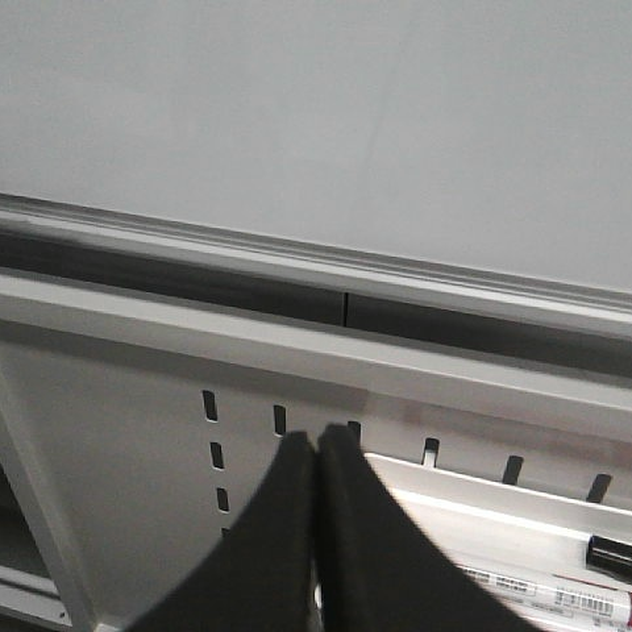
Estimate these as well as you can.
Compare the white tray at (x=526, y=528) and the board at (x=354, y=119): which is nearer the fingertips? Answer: board
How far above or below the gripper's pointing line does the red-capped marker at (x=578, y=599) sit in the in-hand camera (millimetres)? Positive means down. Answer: 162
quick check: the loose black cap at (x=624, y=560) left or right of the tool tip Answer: right
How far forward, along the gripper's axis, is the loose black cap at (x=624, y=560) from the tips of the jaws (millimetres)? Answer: 148
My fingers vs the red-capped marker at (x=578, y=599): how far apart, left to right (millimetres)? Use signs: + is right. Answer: 120
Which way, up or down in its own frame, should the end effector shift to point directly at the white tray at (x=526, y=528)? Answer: down
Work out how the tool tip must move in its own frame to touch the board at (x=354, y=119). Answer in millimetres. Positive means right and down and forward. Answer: (14, -51, 141)
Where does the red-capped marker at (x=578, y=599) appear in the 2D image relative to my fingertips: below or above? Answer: below
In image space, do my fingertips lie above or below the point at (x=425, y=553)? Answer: above
